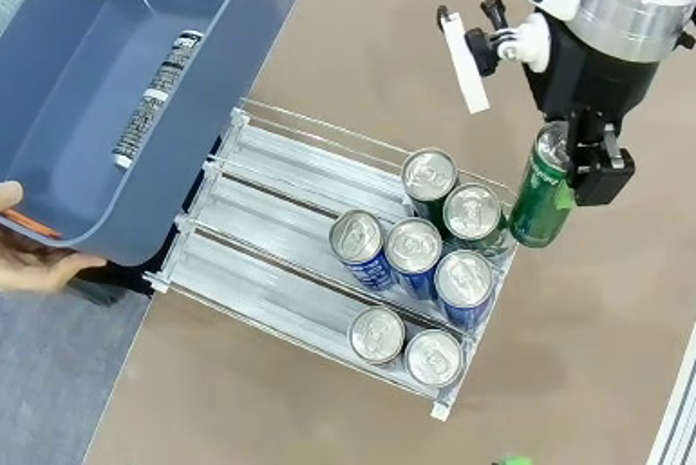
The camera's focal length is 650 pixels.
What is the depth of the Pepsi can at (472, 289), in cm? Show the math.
Real size ≈ 4.7 cm
Endpoints: (438, 289), (492, 289)
Apparent size = 492 - 438 = 54 px
Depth = focal length * real size / apparent size = 650 * 4.7 / 54 = 56.6 cm
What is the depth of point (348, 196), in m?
0.742
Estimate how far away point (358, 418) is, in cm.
69.1
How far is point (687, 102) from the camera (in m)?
0.680
